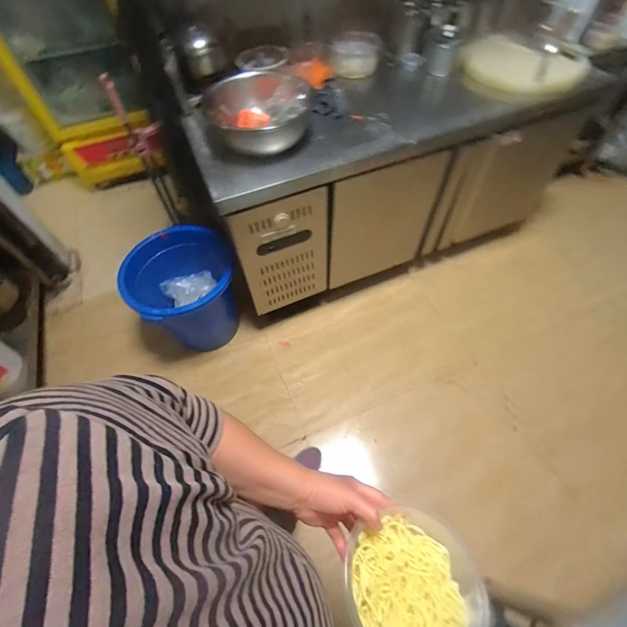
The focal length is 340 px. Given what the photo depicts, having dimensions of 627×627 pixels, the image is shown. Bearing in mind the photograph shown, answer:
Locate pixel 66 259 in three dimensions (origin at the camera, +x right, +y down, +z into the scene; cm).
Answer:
(-144.2, -31.3, 198.4)

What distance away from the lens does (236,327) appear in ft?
5.380

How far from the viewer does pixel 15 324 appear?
1.538 metres

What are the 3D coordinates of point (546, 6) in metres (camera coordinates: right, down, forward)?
(0.979, -1.290, 1.426)

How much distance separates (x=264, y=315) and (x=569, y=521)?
145.8 cm

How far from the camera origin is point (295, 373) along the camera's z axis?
5.180 ft

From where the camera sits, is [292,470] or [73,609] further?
[292,470]

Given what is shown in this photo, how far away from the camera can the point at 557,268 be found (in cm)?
195.7

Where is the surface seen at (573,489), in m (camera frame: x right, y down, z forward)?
(1.016, 0.689, 1.328)

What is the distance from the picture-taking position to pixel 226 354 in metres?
1.609

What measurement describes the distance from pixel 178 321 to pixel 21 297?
2.362 feet

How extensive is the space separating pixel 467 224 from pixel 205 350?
1.406 meters

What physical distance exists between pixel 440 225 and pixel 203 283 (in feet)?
3.729

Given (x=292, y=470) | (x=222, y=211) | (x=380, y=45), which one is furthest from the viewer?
(x=380, y=45)

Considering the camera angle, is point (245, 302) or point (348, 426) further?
point (245, 302)

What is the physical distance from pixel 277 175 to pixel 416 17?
3.058ft

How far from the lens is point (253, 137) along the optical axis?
1029mm

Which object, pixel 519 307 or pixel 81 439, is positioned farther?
pixel 519 307

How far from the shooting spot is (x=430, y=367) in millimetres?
1538

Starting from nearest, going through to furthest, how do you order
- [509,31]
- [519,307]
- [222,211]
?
1. [222,211]
2. [509,31]
3. [519,307]

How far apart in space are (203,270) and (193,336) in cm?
31.9

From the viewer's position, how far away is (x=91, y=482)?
0.142 metres

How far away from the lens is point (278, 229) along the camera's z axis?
1.133 meters
